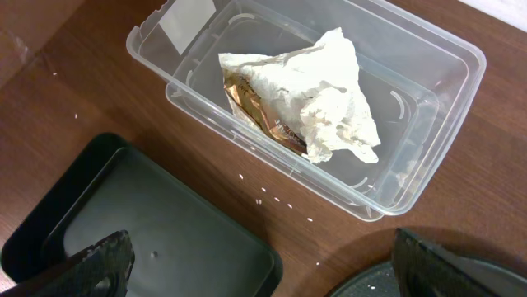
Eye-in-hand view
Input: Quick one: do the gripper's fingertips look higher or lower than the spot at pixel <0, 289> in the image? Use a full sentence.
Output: In the image, the gripper's fingertips appear higher than the spot at pixel <0, 289>.
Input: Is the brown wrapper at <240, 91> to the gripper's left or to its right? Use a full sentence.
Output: The lateral correction needed for the brown wrapper at <240, 91> is to the left.
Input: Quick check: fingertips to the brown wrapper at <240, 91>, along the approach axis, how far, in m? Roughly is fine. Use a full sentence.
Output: Depth-wise, along the approach, the brown wrapper at <240, 91> lies in front of the fingers by 0.26 m.
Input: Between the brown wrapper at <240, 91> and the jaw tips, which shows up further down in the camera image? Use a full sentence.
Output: The jaw tips are further down in the camera image.
